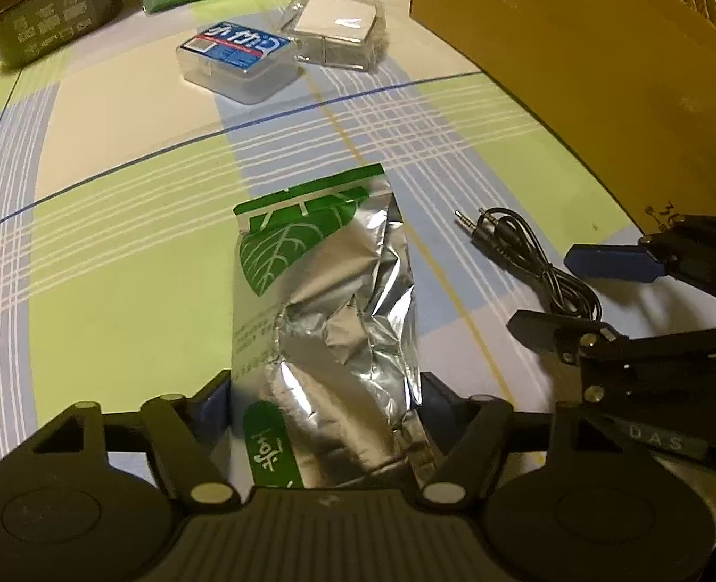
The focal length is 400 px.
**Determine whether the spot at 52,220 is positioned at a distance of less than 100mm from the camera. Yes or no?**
No.

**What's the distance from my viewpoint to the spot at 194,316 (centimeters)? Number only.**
17.6

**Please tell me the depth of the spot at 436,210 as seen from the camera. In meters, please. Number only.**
0.214

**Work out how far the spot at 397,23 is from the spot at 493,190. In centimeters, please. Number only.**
21.8

